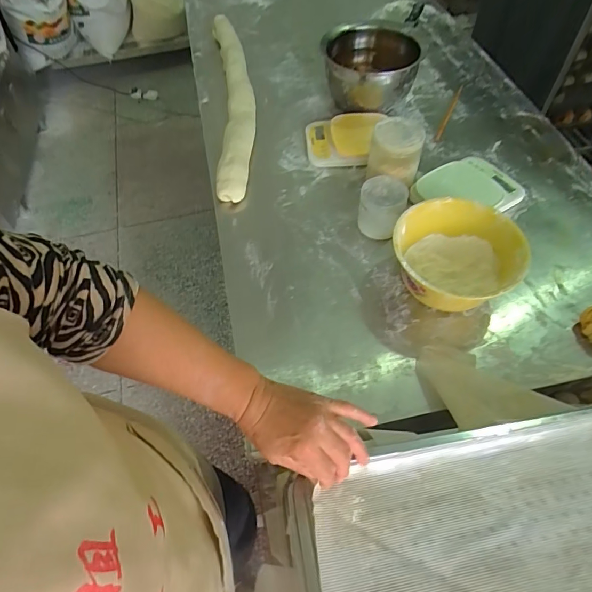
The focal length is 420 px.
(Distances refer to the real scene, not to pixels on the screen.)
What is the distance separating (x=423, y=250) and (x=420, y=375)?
24.1 cm

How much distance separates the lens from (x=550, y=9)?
1.430 m

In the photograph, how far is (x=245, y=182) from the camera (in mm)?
860

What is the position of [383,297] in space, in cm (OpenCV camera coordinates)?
(15.1, 0.3, 72.5)

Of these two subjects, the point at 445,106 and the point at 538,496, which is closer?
the point at 538,496

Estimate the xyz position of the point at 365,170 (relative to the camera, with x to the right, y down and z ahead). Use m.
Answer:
(0.149, -0.270, 0.907)

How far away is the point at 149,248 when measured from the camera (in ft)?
5.870

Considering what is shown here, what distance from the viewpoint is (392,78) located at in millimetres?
917

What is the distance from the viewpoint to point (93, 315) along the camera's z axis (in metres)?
0.360

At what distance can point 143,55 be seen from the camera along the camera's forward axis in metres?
2.338

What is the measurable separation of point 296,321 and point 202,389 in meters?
0.300

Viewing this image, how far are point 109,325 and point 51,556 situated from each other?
234 millimetres

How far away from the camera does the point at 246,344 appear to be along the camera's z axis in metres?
0.694

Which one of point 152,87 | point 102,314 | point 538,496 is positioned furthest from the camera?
point 152,87

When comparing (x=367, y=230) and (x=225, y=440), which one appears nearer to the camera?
(x=367, y=230)

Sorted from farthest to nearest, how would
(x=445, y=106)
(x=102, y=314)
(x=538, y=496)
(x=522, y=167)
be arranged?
(x=445, y=106), (x=522, y=167), (x=538, y=496), (x=102, y=314)

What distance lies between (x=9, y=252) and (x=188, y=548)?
0.802 ft

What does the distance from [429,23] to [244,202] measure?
34.87 inches

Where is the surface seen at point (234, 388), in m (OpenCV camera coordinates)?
(-0.062, 0.095, 0.432)

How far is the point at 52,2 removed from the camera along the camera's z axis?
6.750 feet

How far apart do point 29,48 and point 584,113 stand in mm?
2647

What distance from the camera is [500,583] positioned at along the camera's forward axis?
435 millimetres

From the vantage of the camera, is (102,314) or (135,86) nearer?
(102,314)
